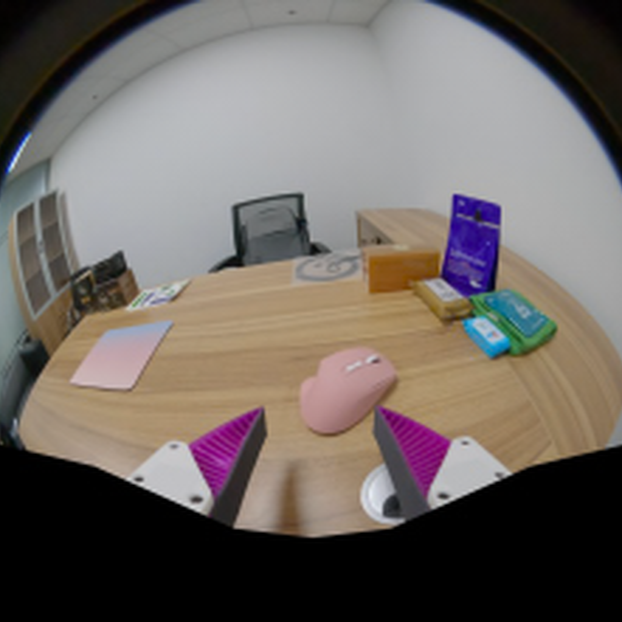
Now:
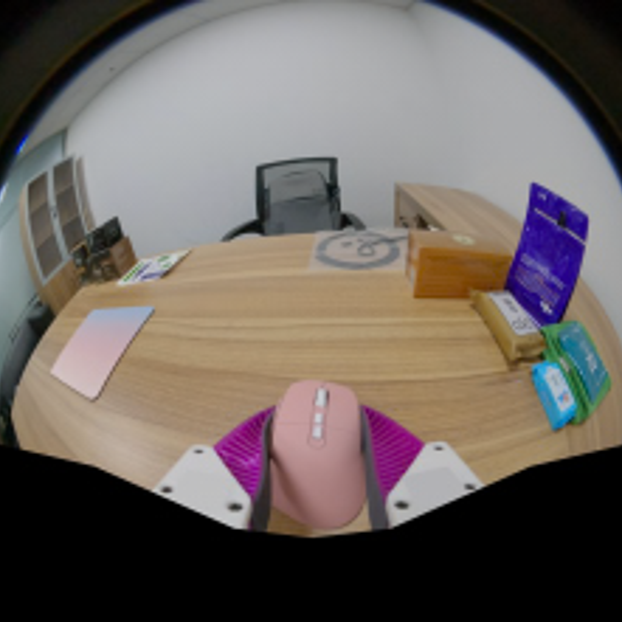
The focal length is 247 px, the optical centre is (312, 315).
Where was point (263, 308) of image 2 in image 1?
[263, 311]
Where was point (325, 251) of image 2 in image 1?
[302, 271]
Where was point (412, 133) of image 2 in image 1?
[369, 162]
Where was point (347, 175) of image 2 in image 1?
[313, 208]
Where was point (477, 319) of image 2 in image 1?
[417, 300]
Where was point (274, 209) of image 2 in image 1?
[251, 244]
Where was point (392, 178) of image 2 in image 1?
[353, 207]
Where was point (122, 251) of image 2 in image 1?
[127, 282]
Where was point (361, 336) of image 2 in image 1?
[335, 318]
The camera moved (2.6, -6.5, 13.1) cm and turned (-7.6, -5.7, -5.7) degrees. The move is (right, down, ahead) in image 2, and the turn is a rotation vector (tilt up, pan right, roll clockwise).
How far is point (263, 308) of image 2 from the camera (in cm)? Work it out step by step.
Match in image 1: (263, 311)
Lens distortion: small
With the camera's turn undone = (263, 311) rotated by (7.6, 5.7, 5.7) degrees = (290, 275)
Shift in y = 275 − 308 = -33 px
Pixels from centre = 275 − 315 = -40 px
Depth = (focal length × move down − pixels from centre × move ahead) ÷ shift = (247 × (-6.5) − (-40) × 13.1) ÷ (-33) = (-1605.5 − (-524)) ÷ (-33) = -1081.5 ÷ (-33) = 32.8 cm
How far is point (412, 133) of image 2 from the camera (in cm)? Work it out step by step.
Match in image 1: (369, 162)
Lens distortion: too large to triangulate
Depth ≈ 112.2 cm
